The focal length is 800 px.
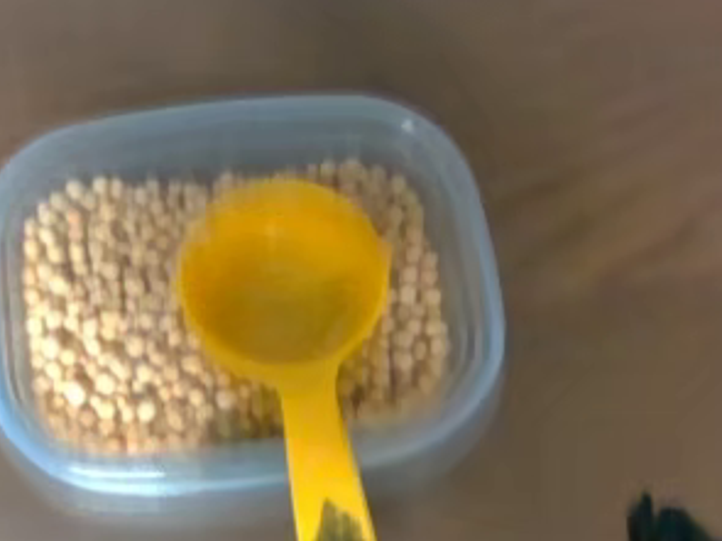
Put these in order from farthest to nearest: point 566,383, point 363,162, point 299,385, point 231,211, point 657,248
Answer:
point 657,248 > point 566,383 > point 363,162 > point 231,211 > point 299,385

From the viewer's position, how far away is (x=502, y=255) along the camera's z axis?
345 millimetres

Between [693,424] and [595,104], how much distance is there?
0.462ft

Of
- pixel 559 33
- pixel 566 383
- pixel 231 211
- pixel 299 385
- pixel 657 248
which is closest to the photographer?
pixel 299 385

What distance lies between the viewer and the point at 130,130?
24.9 centimetres

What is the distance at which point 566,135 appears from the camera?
36.9 centimetres

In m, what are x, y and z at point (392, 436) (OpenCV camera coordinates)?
(0.009, 0.051, 0.245)

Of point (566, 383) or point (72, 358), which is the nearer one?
point (72, 358)

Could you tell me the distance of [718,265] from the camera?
0.364 metres

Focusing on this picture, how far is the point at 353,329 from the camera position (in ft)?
0.807

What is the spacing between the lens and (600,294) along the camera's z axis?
34.9 centimetres

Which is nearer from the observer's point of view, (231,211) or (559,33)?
(231,211)

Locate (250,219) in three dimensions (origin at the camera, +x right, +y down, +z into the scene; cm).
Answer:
(-3.6, -1.7, 25.8)

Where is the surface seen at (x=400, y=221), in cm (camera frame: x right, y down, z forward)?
(1.2, -1.6, 27.9)

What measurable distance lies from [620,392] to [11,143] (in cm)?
26.7

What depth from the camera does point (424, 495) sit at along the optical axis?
0.309 metres

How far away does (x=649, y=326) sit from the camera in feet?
1.146

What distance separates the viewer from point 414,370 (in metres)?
0.260

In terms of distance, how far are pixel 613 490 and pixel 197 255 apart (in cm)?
18.8

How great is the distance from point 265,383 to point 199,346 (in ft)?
0.117

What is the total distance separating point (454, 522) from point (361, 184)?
13.3 cm

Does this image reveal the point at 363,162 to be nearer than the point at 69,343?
No

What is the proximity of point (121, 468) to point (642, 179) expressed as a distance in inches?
10.06
